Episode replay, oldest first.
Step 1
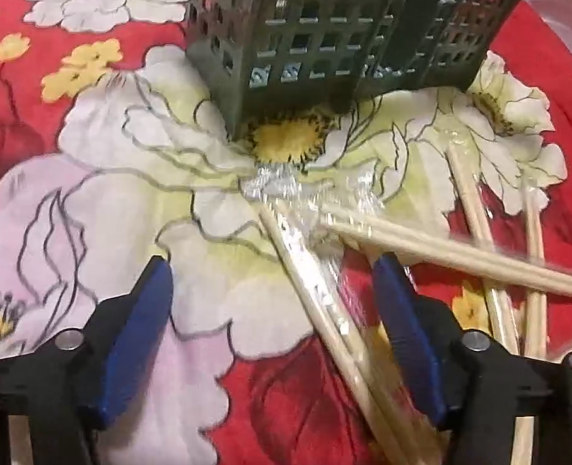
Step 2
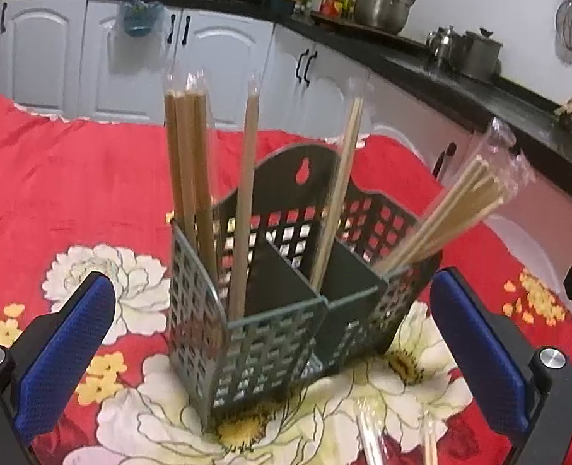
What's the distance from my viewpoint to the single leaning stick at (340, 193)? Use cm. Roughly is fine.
26 cm

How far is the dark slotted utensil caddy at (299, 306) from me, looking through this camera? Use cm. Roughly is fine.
20 cm

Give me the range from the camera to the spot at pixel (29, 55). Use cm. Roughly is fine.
125 cm

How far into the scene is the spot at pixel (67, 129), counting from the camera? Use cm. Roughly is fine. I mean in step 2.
49 cm

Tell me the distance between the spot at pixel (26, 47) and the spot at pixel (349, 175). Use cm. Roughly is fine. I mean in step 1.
17 cm

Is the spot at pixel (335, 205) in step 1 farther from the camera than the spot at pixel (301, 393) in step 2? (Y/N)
N

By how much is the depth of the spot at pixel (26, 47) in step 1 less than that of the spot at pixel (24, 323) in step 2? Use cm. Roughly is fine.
9 cm

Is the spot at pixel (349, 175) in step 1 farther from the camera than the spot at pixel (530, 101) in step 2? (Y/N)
N

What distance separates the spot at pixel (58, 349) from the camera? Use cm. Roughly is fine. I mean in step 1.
7 cm

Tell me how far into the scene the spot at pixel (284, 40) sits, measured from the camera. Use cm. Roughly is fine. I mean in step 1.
13 cm

